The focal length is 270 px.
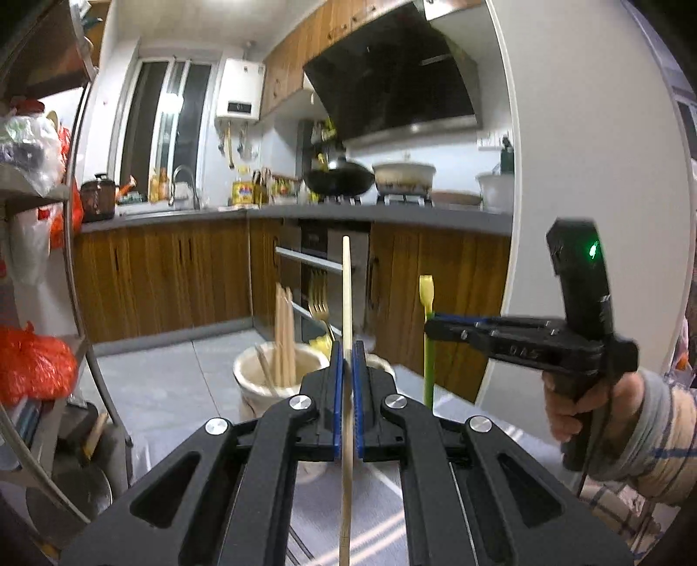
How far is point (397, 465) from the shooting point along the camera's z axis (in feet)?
0.83

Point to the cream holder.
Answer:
(278, 383)

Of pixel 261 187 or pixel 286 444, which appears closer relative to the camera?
pixel 286 444

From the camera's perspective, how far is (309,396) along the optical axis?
0.09 m

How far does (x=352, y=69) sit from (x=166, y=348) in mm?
1874

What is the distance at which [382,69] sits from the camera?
0.93 meters

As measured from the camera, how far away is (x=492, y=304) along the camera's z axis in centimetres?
47.6

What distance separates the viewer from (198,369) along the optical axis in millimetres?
1204

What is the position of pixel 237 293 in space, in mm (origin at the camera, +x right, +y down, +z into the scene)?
(-681, 49, 1602)

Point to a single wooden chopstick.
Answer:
[346, 296]

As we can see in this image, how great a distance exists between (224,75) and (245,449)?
2315 mm

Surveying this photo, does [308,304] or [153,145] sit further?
[153,145]

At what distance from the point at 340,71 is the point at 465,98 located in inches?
26.57

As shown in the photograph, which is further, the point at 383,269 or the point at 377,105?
the point at 377,105

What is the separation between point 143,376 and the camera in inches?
40.75

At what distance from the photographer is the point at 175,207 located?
157.9cm

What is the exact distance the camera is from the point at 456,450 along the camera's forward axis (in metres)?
0.06

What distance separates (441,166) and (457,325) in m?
1.13

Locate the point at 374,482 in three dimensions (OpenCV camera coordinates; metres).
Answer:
(0.032, 0.209, 0.228)
